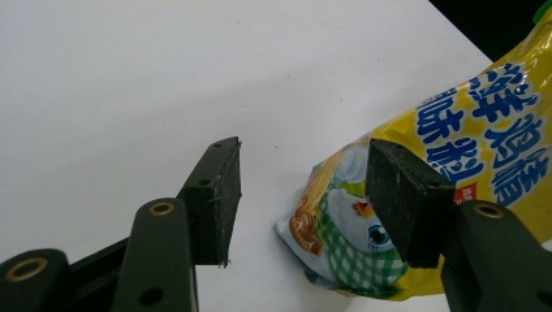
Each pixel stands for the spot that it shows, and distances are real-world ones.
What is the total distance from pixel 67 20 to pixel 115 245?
9.58 inches

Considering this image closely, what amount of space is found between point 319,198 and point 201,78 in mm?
152

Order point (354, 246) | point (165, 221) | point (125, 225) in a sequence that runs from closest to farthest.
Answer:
point (165, 221) < point (354, 246) < point (125, 225)

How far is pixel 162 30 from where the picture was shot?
25.8cm

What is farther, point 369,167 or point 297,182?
point 297,182

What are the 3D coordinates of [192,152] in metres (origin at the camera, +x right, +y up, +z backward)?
(-0.062, 0.003, -0.210)

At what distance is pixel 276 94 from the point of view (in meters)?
0.272

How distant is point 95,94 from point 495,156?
0.244m

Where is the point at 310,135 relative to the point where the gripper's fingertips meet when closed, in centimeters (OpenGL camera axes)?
(2.2, 2.1, -15.1)

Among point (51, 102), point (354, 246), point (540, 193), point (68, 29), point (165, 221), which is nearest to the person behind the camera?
point (165, 221)

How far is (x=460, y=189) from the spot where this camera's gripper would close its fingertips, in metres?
0.072

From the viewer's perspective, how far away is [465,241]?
0.205 feet

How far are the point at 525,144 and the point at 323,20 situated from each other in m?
0.315

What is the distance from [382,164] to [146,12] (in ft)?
0.879

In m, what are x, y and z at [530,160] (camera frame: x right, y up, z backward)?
(0.099, -0.002, -0.109)

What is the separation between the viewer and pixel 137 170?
0.618ft

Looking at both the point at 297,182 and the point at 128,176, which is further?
the point at 297,182

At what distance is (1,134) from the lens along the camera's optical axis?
17.0cm

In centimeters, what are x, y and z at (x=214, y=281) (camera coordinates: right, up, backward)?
(-3.8, -7.7, -17.2)

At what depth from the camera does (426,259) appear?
76mm

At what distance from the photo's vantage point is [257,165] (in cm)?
22.5

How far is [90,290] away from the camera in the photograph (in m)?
0.060

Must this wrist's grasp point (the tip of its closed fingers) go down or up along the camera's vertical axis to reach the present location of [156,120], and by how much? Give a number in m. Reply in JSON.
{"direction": "up", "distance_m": 0.029}

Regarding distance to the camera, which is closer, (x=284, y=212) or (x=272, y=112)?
(x=284, y=212)

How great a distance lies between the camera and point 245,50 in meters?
0.286

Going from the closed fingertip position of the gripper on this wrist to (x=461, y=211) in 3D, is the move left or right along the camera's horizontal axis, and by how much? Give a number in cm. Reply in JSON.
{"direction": "right", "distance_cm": 3.6}

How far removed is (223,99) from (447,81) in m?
0.350
